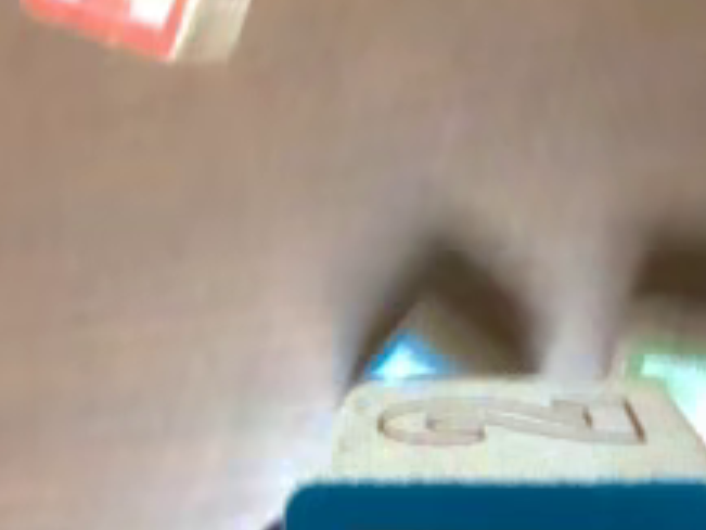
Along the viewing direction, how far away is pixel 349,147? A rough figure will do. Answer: 0.21 m.
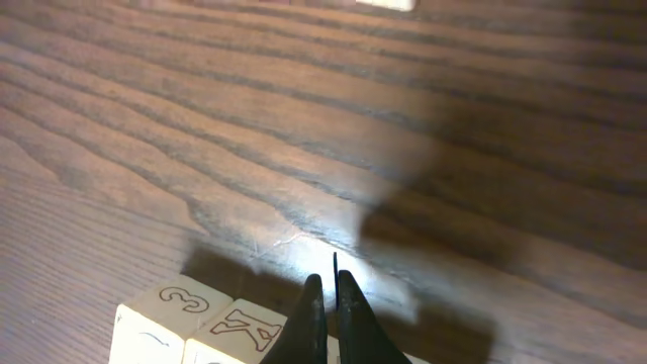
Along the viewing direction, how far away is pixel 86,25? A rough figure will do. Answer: 0.15 m.
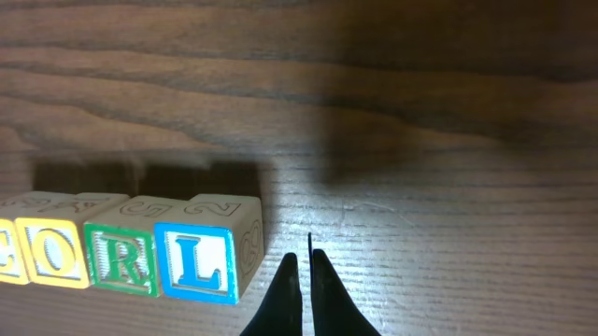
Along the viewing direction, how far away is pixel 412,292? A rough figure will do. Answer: 0.12 m.
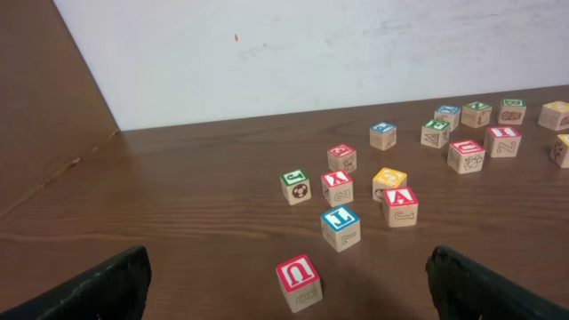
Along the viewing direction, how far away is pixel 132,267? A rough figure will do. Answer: 0.09 m.
